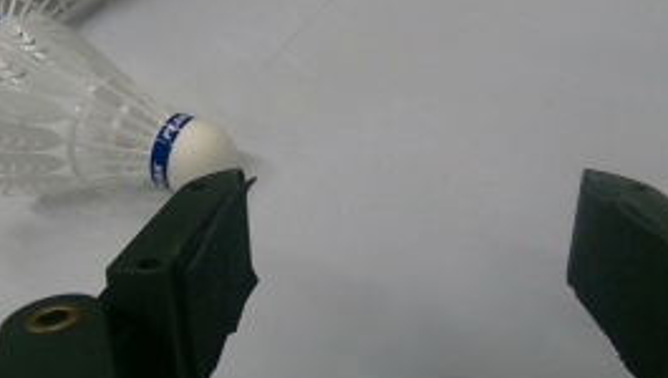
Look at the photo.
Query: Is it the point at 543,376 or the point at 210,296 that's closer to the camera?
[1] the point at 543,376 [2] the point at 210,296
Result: 2
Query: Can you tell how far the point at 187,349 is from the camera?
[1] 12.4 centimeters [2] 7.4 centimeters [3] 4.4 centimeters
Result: 2
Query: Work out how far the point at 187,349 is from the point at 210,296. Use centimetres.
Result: 0.9 centimeters
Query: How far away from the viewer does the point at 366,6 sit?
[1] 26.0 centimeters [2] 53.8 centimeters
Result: 1
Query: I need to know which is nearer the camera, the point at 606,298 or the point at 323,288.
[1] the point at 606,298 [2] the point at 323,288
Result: 1
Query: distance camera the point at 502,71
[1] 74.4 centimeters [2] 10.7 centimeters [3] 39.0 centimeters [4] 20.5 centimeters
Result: 4
